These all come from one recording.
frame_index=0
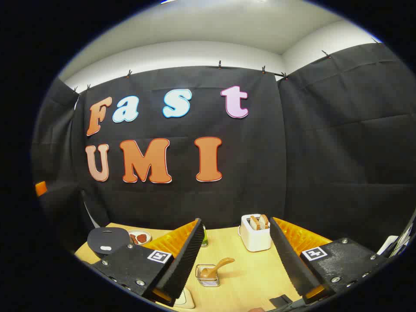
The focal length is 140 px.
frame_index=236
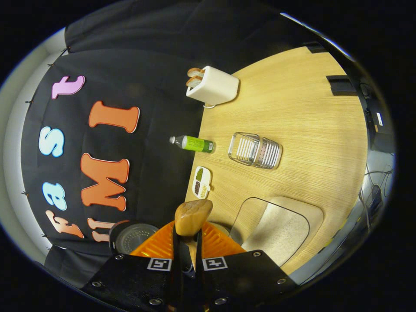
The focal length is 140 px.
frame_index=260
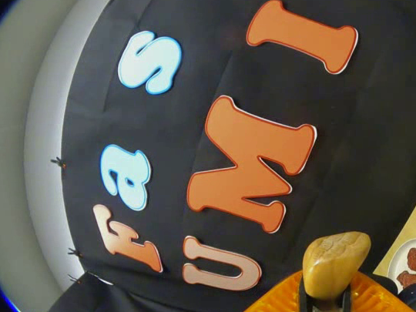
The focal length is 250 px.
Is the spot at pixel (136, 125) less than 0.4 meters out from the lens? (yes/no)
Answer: No.
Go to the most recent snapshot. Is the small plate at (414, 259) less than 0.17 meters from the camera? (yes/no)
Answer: No.
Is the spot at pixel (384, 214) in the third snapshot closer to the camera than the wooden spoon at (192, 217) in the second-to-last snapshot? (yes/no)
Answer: No.
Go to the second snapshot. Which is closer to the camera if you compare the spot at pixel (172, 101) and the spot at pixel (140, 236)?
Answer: The spot at pixel (140, 236).
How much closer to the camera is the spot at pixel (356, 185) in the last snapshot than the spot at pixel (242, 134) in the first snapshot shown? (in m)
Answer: 0.283 meters.
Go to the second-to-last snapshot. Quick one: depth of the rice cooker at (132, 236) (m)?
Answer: 0.335 meters.
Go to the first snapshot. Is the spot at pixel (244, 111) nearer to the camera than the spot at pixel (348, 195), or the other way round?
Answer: The spot at pixel (348, 195).
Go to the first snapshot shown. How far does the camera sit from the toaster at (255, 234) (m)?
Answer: 0.472 meters.
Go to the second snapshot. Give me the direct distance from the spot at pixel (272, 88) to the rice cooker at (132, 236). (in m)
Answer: 0.720 meters.
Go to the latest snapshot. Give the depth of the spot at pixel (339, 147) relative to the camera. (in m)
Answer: 0.589 meters.
